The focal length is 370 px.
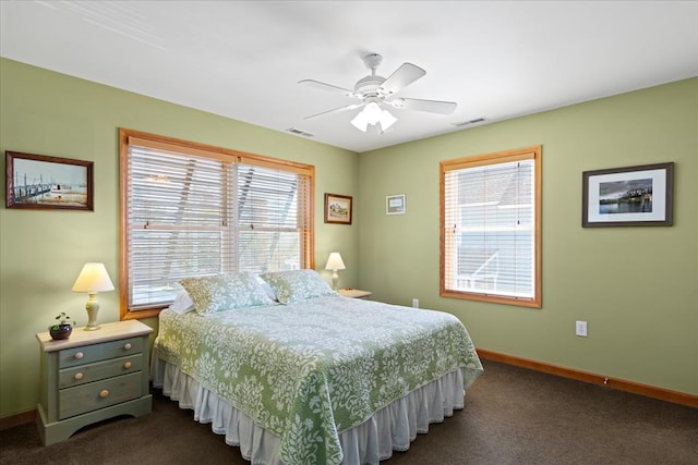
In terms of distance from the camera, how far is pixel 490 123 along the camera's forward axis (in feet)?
13.0

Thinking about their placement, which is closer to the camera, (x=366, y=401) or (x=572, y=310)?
(x=366, y=401)

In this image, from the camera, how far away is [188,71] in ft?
9.05

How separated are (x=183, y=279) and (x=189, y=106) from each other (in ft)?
5.34

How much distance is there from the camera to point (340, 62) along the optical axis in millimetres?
2600

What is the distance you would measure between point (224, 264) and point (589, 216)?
3.51m

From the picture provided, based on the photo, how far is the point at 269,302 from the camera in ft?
11.0

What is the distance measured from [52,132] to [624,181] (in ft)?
15.0

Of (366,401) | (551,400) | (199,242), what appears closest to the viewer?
(366,401)

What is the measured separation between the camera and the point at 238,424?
88.5 inches

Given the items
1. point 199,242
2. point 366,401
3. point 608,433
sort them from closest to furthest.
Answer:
1. point 366,401
2. point 608,433
3. point 199,242

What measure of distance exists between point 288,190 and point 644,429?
3830mm

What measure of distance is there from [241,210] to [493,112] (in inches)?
109

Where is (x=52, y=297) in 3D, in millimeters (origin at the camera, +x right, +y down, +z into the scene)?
(-2186, 483, 2730)

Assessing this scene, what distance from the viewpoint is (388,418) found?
7.23 feet

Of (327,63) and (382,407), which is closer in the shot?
(382,407)

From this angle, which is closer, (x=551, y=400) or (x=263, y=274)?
(x=551, y=400)

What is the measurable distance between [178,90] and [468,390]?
11.7 ft

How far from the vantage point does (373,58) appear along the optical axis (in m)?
2.48

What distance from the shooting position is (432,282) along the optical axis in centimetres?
446

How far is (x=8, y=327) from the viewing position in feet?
8.39

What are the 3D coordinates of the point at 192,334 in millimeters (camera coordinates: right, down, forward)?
(-1149, 753, 2717)

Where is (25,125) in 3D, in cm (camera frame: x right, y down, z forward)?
(-230, -76, 264)
